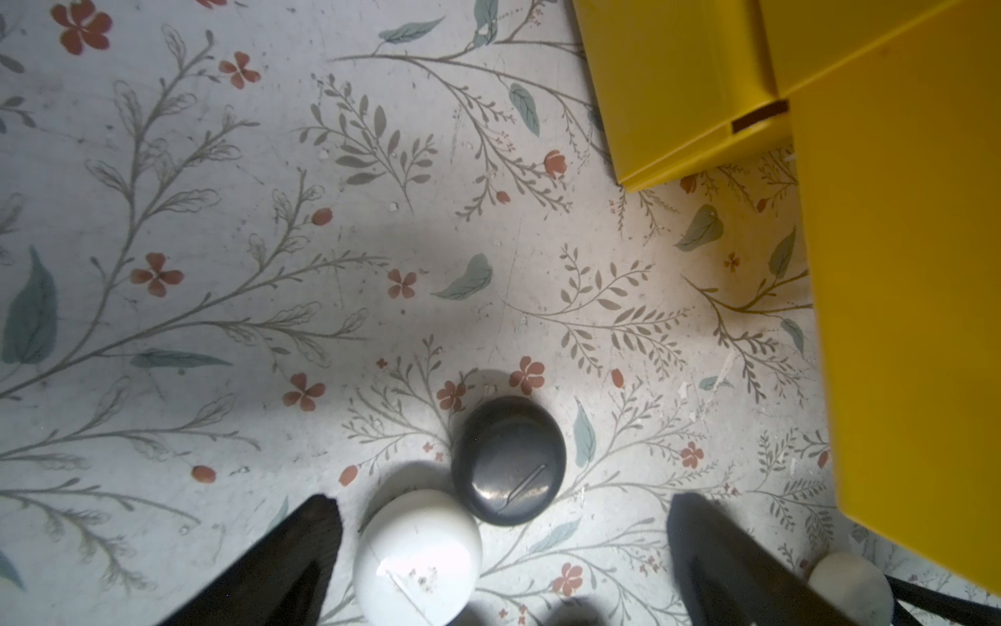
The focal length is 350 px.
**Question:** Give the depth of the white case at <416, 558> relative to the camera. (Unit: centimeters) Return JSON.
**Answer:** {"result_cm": 12.9}

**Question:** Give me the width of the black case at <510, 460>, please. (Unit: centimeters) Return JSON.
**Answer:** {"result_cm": 4.7}

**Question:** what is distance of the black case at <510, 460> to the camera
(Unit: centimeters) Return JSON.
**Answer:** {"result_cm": 13.9}

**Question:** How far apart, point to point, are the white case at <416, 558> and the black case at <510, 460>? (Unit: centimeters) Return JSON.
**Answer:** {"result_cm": 4.7}

